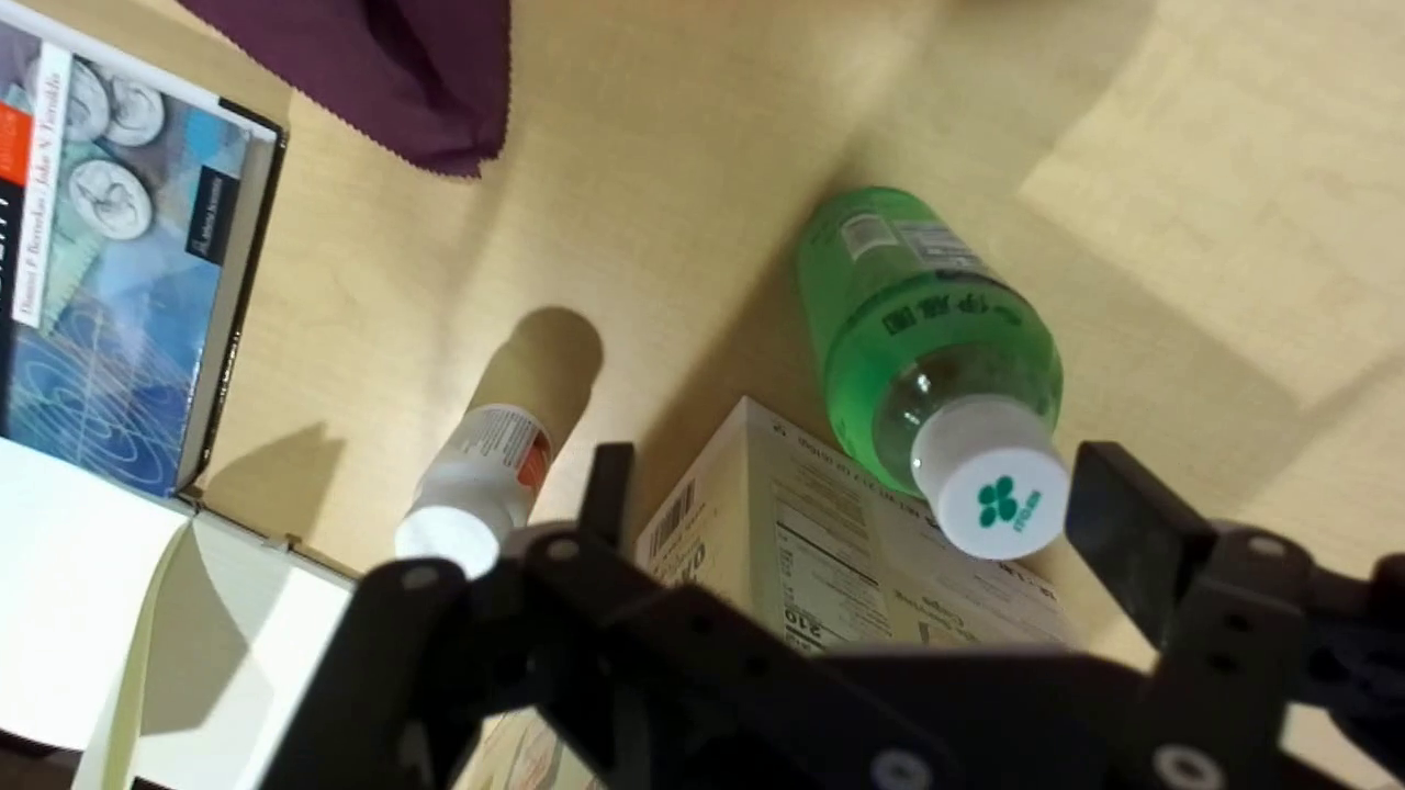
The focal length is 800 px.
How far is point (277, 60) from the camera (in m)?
0.34
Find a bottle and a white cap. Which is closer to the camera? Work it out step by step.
Bottle: pixel (934, 341), depth: about 22.5 cm
White cap: pixel (988, 464), depth: about 19.3 cm
Comparison: 19.3 < 22.5
Answer: white cap
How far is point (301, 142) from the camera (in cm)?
35.8
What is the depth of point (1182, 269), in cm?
36.0
